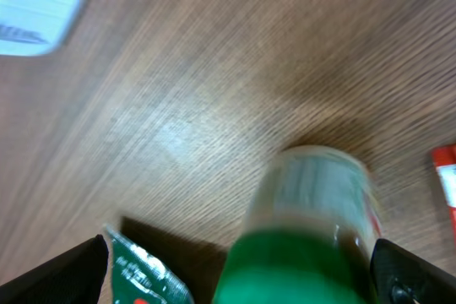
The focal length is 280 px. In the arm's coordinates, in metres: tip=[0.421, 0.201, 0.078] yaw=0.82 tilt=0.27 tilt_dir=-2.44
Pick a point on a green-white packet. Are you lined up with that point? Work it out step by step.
Green-white packet: pixel (146, 284)
Spot straight below the gripper: (272, 166)
Error right in the image ≈ -0.102 m
Error up in the image ≈ -0.125 m
Image right, in the arm's axes = (cos(yaw), sin(yaw)) = (cos(0.82), sin(0.82)) = (0.682, 0.731)
Image up, in the arm's axes = (-sin(yaw), cos(yaw)) = (-0.731, 0.682)
Move = error right · image right + error up · image up = -0.102 · (0.682, 0.731) + (-0.125) · (-0.731, 0.682) = (0.022, -0.160) m
Target = tip + move = (0.421, 0.201) + (0.022, -0.160) = (0.443, 0.041) m
Distance to move = √(0.022² + (-0.160)²) = 0.162 m
Lined up (within 0.02 m)? 0.162 ≥ 0.02, so no
